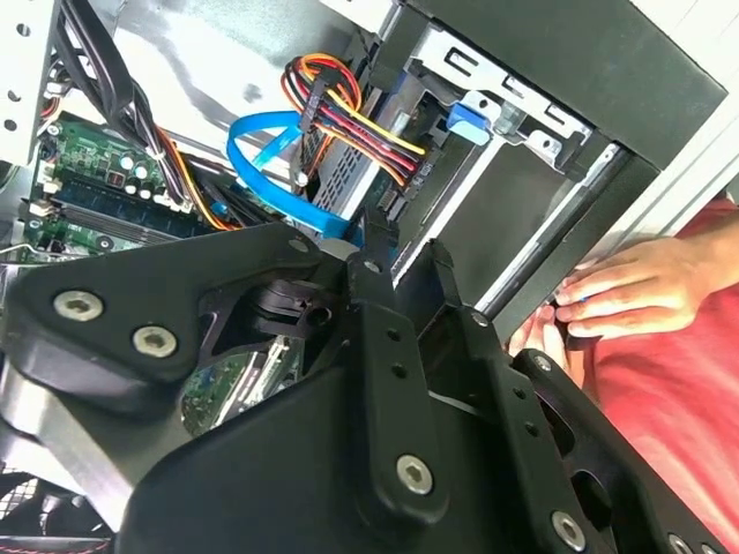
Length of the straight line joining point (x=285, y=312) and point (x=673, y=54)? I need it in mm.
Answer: about 164 mm
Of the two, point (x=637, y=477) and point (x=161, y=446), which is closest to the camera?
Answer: point (x=161, y=446)
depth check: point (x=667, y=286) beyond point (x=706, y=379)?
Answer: nope
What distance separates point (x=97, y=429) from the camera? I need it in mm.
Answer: about 64 mm
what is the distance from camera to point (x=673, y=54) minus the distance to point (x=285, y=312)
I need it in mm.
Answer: about 55 mm
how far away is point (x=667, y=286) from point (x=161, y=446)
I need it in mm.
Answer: about 462 mm
